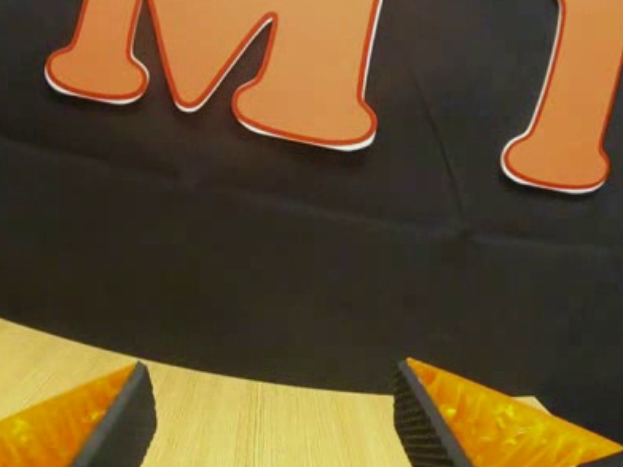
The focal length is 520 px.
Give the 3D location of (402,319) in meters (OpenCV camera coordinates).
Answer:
(0.107, 0.117, 0.594)

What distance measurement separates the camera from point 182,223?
52.8 centimetres

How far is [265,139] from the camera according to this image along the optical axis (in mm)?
489

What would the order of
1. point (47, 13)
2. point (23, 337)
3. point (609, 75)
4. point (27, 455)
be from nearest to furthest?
point (27, 455), point (47, 13), point (609, 75), point (23, 337)

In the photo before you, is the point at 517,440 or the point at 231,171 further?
the point at 231,171

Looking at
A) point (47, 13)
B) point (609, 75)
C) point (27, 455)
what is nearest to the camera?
point (27, 455)

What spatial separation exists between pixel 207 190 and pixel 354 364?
30.6cm

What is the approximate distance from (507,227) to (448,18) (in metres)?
0.263

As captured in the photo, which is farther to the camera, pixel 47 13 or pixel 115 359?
pixel 115 359

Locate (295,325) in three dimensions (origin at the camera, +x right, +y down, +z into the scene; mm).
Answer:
(-17, 123, 593)

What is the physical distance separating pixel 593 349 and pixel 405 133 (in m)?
0.457

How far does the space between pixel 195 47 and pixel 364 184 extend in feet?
0.746

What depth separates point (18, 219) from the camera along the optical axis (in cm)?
52.2

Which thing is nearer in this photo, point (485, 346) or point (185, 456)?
point (185, 456)

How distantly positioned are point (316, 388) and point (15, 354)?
0.380 meters

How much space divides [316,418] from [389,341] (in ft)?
0.449

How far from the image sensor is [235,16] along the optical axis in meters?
0.436

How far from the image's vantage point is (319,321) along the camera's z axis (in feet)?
1.937

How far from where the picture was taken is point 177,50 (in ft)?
1.466

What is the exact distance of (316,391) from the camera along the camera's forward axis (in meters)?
0.644

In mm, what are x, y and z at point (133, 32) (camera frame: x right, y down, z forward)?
(-173, -216, 438)

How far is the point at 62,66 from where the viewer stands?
1.472 feet

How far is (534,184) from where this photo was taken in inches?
20.73
